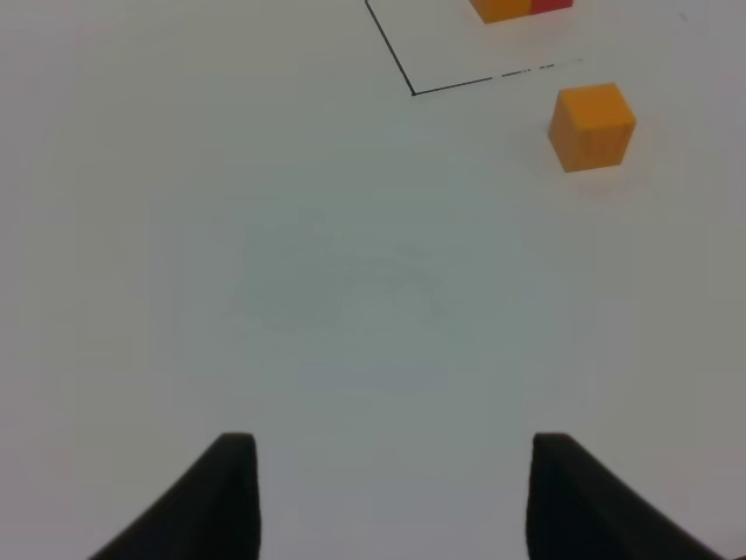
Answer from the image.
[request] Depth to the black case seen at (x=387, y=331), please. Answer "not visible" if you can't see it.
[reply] not visible
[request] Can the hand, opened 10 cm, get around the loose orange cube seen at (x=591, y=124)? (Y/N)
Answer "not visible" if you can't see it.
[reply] Y
